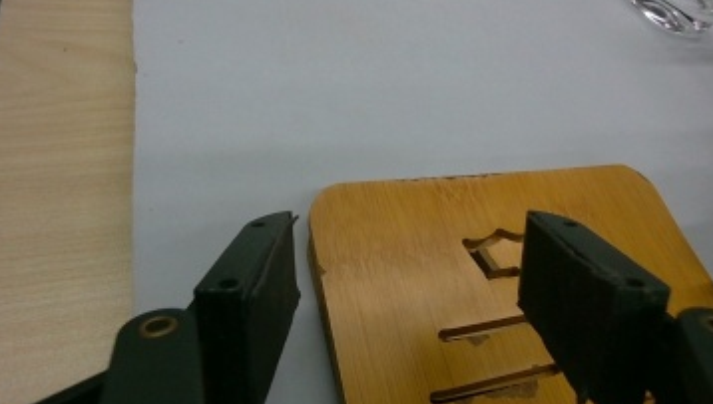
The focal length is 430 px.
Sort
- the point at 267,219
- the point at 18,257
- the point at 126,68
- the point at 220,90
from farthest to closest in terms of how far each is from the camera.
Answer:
the point at 126,68
the point at 220,90
the point at 18,257
the point at 267,219

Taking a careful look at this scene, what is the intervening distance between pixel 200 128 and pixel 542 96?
0.158m

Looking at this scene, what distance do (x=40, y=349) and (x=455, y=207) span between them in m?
0.133

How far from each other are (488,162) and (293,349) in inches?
4.29

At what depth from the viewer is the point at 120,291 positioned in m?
0.140

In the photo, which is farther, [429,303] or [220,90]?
[220,90]

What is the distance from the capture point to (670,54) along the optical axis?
10.26 inches

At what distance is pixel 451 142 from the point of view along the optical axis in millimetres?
179

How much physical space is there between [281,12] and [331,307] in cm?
14.5

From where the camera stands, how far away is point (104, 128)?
17.1 centimetres

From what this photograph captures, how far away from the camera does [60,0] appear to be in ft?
0.666

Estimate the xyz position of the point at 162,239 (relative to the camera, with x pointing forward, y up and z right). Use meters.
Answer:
(0.132, -0.012, -0.059)

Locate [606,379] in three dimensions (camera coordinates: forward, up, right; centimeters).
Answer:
(6.9, -3.0, 4.2)

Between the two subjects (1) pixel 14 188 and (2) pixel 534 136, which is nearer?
(1) pixel 14 188

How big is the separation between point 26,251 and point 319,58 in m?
0.129

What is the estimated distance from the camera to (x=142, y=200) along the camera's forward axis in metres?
0.138

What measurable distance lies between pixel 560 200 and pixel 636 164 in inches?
2.72

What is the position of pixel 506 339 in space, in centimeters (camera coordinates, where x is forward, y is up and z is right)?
(12.4, -4.0, 4.4)

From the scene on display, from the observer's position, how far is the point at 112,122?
17.3 cm

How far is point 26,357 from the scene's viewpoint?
0.411 feet

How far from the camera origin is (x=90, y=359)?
0.128 meters

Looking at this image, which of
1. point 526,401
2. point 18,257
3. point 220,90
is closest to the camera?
point 526,401

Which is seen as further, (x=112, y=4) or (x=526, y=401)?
(x=112, y=4)
